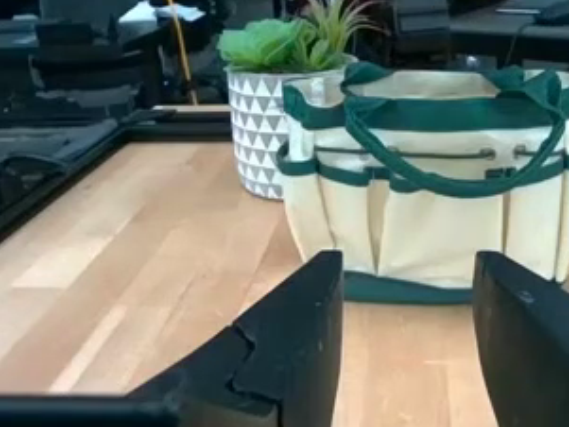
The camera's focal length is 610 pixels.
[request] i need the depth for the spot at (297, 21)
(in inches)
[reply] 23.4 in
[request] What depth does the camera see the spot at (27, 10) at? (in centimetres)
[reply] 352.1 cm
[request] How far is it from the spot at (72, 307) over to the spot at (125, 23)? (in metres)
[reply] 1.949 m
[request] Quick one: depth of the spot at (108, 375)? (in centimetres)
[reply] 39.2 cm
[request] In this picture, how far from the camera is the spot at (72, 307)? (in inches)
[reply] 18.3 in
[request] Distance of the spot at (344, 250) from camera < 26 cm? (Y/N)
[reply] N
